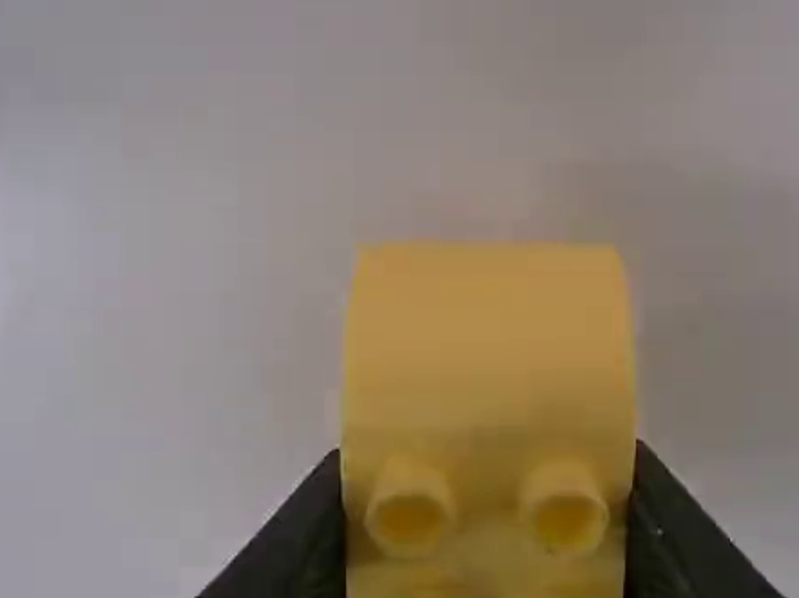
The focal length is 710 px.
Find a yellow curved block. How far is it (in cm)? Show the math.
Pixel: (488, 441)
Edges: (343, 449), (633, 449)
Span in the image = 633 - 343 = 290 px
Physical span ≈ 3.1 cm
Distance from the camera = focal length * physical span / span in the image = 710 * 3.1 / 290 = 7.6 cm
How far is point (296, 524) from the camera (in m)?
0.070
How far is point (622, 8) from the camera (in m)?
0.105
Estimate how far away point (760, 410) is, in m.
0.120
